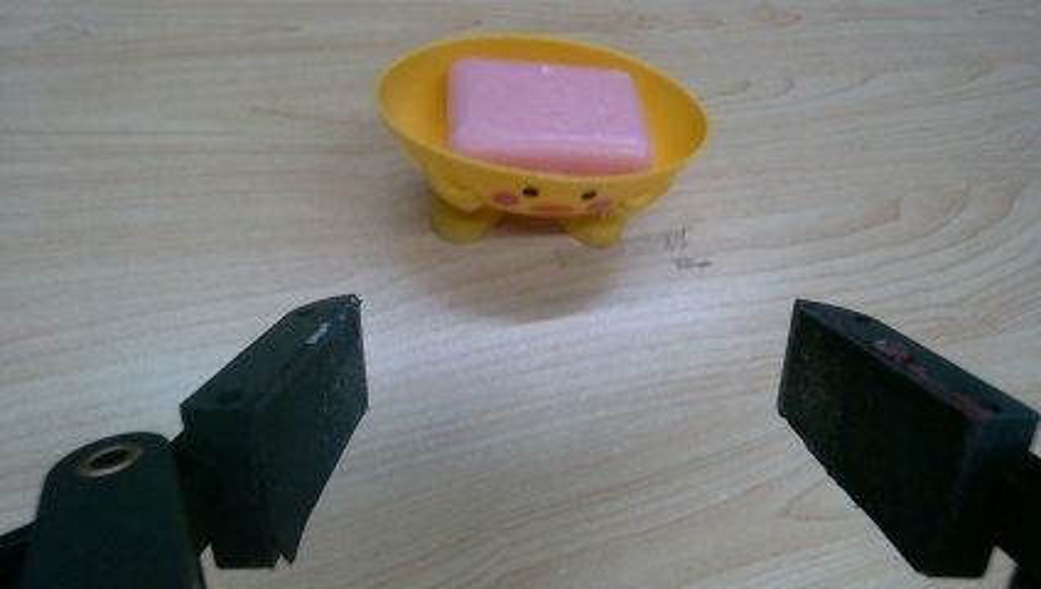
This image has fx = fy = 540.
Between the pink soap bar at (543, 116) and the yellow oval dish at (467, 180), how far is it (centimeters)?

Roughly 4 centimeters

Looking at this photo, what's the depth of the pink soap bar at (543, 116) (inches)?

Roughly 8 inches

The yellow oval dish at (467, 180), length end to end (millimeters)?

Roughly 117 millimeters

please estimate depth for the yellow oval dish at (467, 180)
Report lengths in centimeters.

Roughly 19 centimeters

